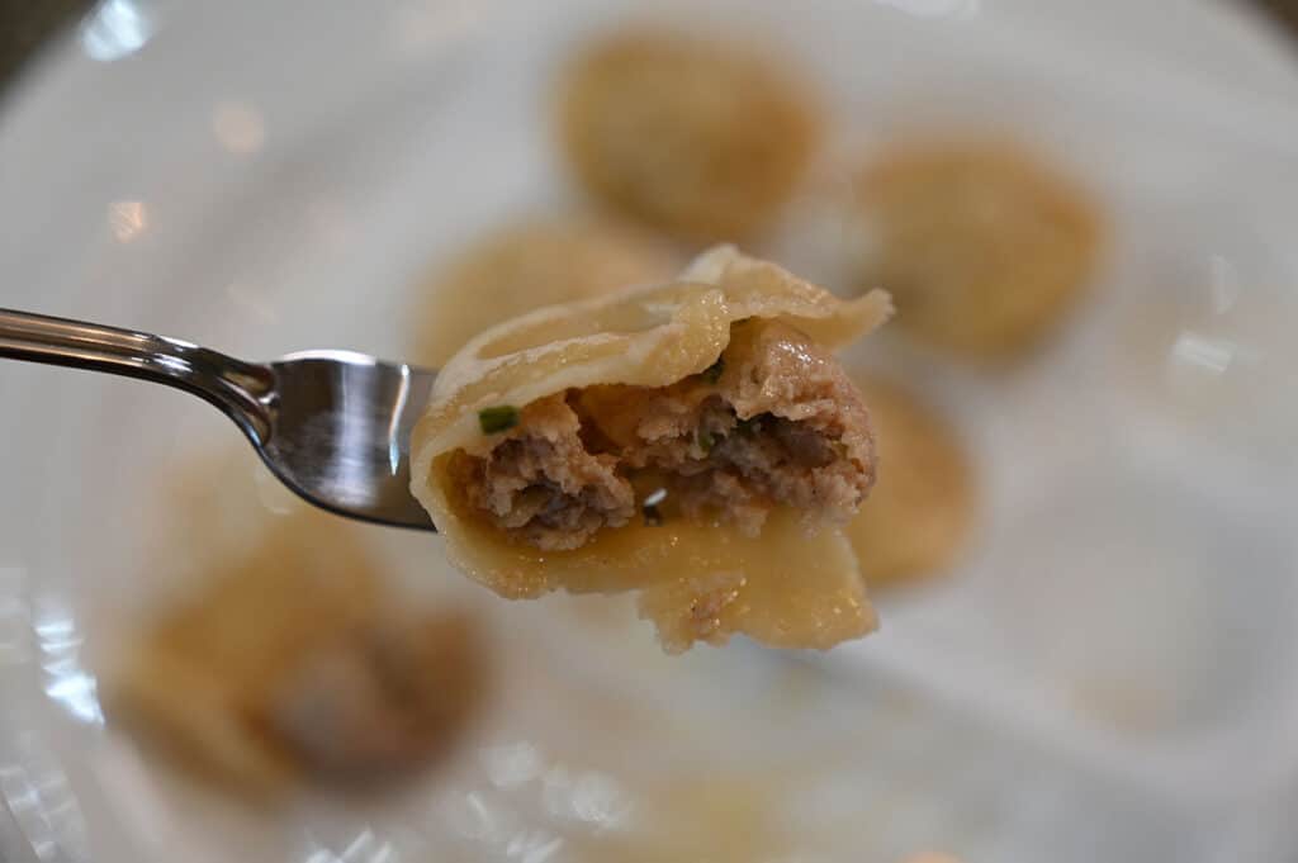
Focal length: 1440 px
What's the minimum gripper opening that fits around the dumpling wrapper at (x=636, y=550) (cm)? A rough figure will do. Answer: 6
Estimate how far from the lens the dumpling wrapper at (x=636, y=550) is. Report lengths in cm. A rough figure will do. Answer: 17
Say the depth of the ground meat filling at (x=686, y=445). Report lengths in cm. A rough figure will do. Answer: 16
